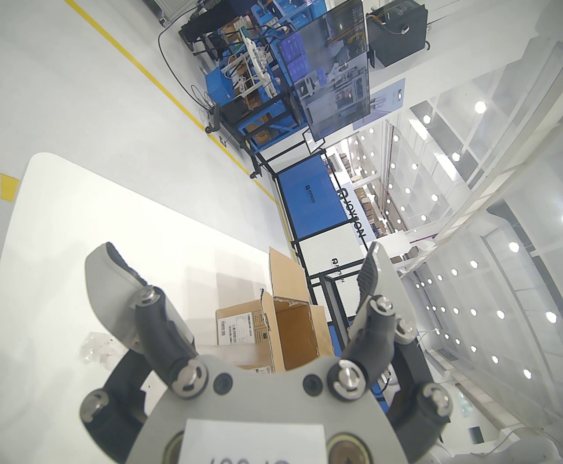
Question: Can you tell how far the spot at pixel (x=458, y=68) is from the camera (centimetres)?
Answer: Maybe 292.6 centimetres.

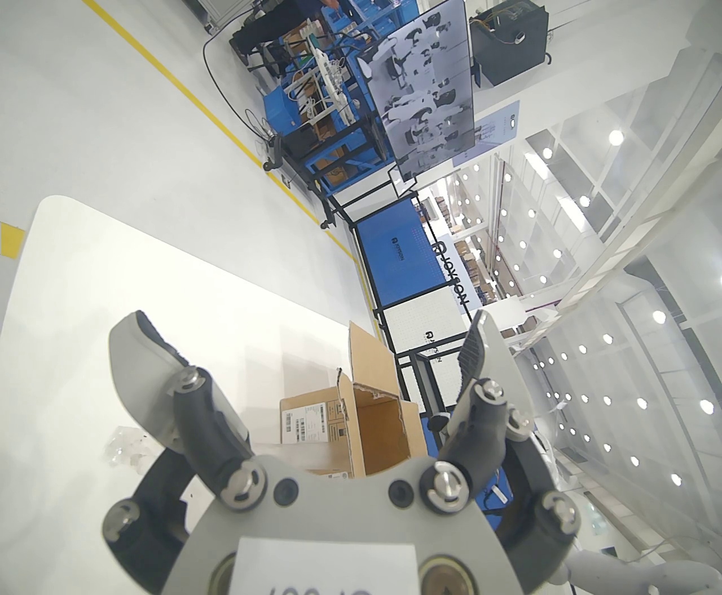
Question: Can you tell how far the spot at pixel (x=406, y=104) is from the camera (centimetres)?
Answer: Maybe 228.4 centimetres.

